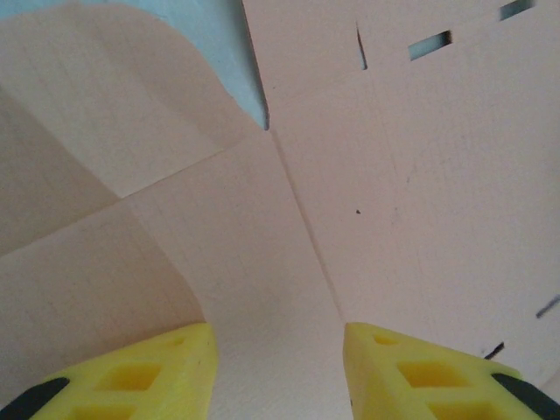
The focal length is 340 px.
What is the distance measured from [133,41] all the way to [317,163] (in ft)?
0.19

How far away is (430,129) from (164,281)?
101 mm

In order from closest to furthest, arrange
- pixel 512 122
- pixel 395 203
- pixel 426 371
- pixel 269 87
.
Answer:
pixel 426 371 → pixel 269 87 → pixel 395 203 → pixel 512 122

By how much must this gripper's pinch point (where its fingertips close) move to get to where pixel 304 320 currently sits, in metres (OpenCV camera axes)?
(0.009, 0.000, 0.018)

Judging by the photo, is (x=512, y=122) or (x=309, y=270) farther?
(x=512, y=122)

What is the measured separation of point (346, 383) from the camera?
12.4 centimetres

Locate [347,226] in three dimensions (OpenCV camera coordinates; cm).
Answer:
(2.4, 0.5, 11.3)

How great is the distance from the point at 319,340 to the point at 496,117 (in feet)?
0.36

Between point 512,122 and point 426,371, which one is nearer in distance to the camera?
point 426,371

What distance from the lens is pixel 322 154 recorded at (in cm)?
10.5

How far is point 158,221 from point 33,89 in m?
0.04

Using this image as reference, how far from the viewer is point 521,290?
177 mm

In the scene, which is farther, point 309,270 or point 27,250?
point 309,270

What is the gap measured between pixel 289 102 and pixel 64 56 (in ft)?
0.18

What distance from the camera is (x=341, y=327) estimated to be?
0.392 feet

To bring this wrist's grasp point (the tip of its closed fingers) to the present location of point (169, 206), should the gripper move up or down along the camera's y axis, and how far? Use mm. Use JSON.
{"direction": "up", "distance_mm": 36}

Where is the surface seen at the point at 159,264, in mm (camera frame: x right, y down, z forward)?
(-29, 13, 86)

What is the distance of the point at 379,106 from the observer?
0.11m

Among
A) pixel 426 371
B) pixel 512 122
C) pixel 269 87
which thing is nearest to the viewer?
pixel 426 371

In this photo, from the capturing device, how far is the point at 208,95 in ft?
0.28

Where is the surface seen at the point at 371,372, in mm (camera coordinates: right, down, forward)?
(20, 33, 69)

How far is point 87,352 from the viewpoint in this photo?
0.08 m

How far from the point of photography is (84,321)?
79mm

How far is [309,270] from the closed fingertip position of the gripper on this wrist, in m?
0.03

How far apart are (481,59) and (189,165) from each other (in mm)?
115

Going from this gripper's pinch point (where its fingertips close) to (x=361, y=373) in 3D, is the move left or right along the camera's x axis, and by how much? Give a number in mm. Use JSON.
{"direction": "right", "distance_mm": 19}

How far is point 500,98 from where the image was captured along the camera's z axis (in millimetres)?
135
